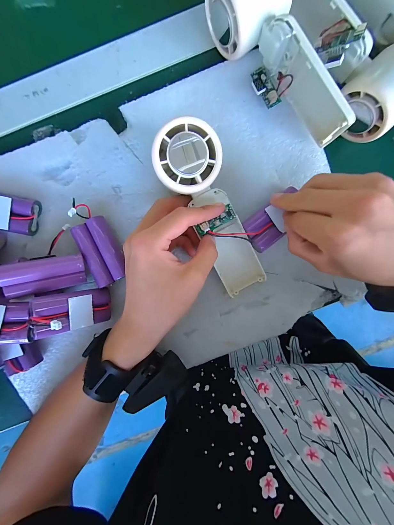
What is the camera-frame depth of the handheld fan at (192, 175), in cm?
20.4
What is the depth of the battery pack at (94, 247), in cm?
22.3
